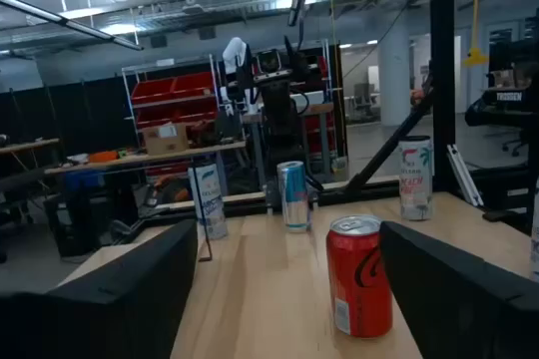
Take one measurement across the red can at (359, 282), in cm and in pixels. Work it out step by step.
True span ≈ 13.2 cm
Edge pixels: (353, 215), (365, 337)
Apparent span = √((365 − 353)² + (337 − 215)²) = 123 px
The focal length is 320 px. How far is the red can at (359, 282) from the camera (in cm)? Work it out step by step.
Depth = focal length × true span / apparent span = 320 × 13.2 / 123 = 34.3 cm
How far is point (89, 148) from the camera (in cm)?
373.7
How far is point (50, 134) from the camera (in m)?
3.74
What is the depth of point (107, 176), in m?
3.26
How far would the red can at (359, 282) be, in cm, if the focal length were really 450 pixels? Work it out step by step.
Depth = focal length × true span / apparent span = 450 × 13.2 / 123 = 48.3 cm
